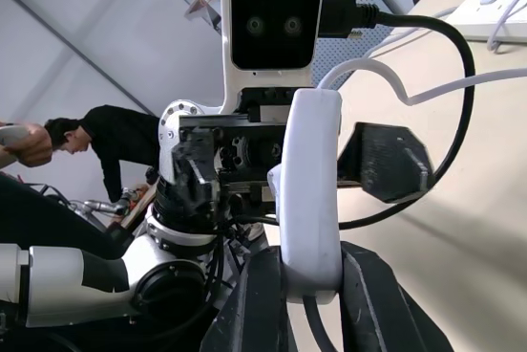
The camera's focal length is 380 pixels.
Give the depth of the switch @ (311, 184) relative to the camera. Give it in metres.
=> Around 0.092 metres.
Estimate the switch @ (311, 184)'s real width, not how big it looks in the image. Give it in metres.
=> Best guess: 0.014 metres.
